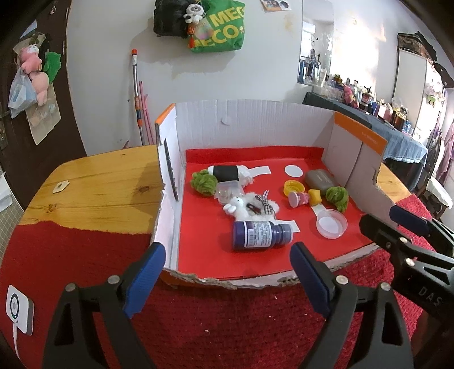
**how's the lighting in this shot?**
bright and clear

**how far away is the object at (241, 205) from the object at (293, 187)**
About 9.2 cm apart.

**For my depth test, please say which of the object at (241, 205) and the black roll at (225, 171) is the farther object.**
The black roll is the more distant one.

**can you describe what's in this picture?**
a black gripper reaches toward an open white-walled bin of small mixed objects on a surface covered with dark red cloth, with a cluttered room behind it.

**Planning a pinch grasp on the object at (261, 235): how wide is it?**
My estimate is 2.6 cm.

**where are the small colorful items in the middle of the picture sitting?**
they're inside an open white-walled bin with a red bottom.

